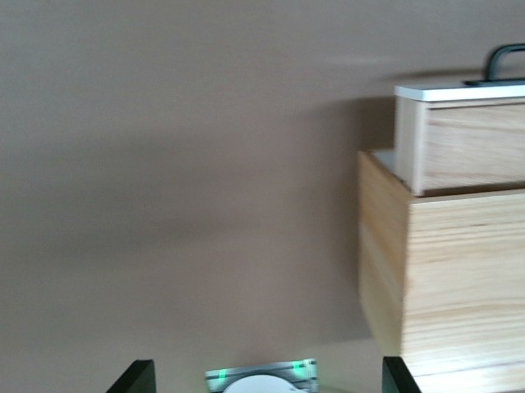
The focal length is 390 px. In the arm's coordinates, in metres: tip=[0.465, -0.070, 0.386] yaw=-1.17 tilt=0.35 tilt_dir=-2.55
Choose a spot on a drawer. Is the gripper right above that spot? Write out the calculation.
Drawer: at (499, 138)
Where the gripper would land: (266, 144)
Gap right in the image ≈ 0.233 m
Gap up in the image ≈ 0.037 m
Image right, in the arm's axes = (cos(yaw), sin(yaw)) = (cos(-1.17), sin(-1.17)) = (0.390, -0.921)
Image up, in the arm's axes = (-sin(yaw), cos(yaw)) = (0.921, 0.390)
Move = gap right * image right + gap up * image up = 0.233 * (0.390, -0.921) + 0.037 * (0.921, 0.390) = (0.125, -0.200) m
New position = tip + move = (0.465, -0.070) + (0.125, -0.200) = (0.590, -0.270) m
Length of the move = sqrt(0.125^2 + (-0.200)^2) = 0.236 m
Lined up (within 0.02 m)? 0.236 >= 0.02, so no
